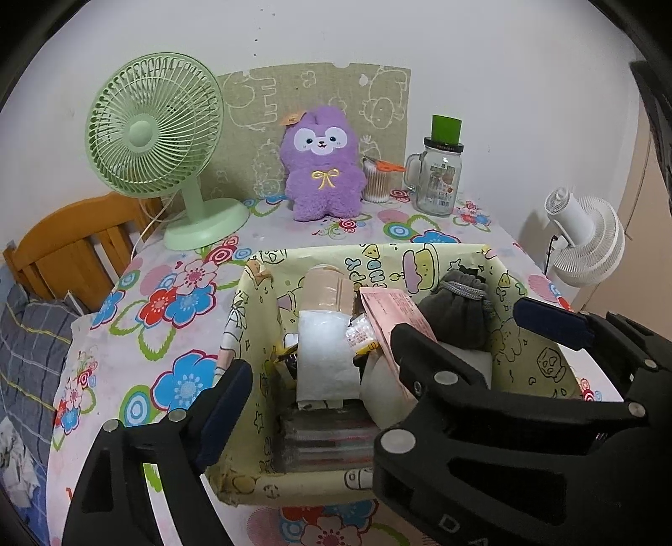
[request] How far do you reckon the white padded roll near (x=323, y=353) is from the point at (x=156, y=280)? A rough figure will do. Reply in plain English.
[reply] I'd say 32 cm.
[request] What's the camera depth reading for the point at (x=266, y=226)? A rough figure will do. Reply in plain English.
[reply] Roughly 41 cm.
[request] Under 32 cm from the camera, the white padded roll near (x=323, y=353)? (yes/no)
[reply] Yes.
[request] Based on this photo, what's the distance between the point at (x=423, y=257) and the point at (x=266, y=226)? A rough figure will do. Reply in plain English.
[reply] It comes to 31 cm.
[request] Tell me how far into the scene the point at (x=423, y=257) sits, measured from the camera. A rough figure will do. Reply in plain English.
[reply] Its depth is about 19 cm.
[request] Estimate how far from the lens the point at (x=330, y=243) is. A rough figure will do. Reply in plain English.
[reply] I'd estimate 37 cm.
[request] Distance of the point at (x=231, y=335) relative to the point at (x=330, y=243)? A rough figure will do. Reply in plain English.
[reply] Around 26 cm, point to point.
